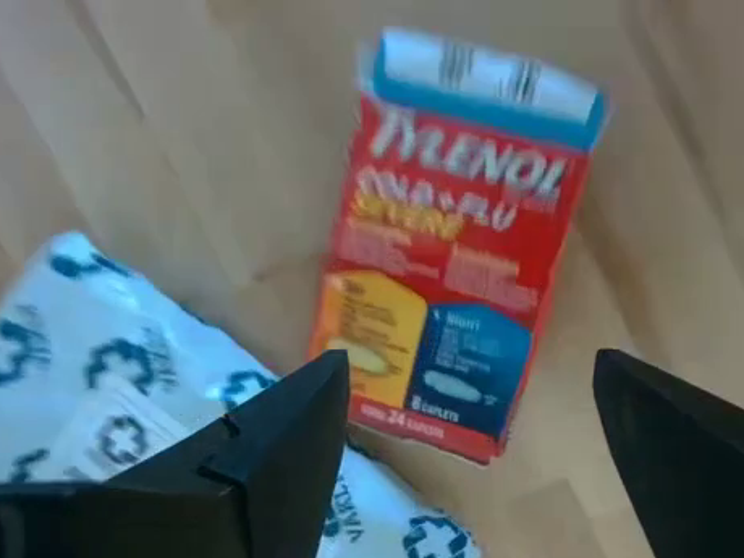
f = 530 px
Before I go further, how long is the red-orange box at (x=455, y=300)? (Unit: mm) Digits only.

137

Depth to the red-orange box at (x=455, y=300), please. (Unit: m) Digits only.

0.182

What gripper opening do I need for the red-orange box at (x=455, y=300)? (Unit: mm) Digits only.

76

